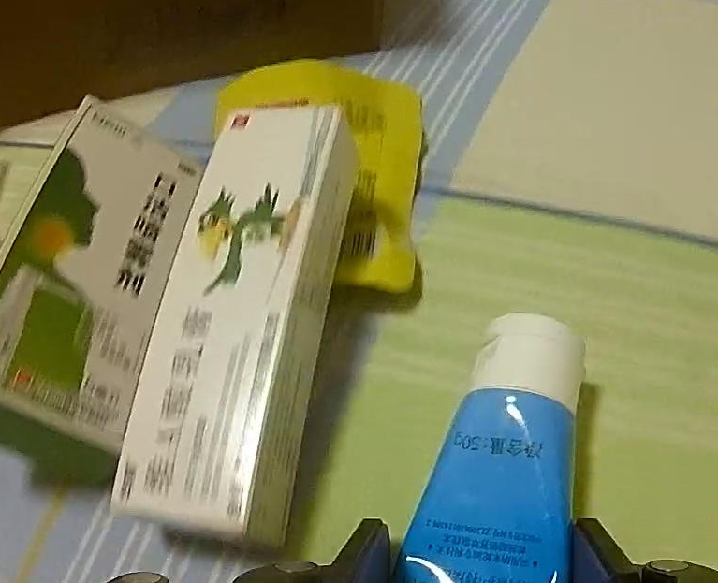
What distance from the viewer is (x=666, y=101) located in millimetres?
259

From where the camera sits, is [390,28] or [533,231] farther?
[390,28]

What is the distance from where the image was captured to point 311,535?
175 mm

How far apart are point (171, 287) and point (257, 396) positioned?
44 millimetres

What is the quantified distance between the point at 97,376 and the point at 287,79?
136mm

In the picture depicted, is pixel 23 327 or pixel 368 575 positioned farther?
pixel 23 327

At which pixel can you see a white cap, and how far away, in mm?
[532, 356], 147 mm

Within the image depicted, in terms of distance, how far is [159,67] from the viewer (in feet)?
1.027

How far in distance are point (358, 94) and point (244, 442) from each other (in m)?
0.154

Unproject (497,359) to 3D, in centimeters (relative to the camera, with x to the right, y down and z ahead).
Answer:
(3.0, 1.5, 14.9)

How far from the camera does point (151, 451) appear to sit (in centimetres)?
16.4

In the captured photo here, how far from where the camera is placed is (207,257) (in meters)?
0.189

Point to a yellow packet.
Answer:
(370, 163)

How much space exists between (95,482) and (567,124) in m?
0.209

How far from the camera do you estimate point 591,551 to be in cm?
11.2

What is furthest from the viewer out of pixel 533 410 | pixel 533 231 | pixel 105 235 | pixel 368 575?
pixel 533 231

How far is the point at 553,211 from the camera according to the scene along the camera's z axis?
0.756 feet

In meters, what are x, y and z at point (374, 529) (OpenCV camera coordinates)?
(0.002, 0.044, 0.127)

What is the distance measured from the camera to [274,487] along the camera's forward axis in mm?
166
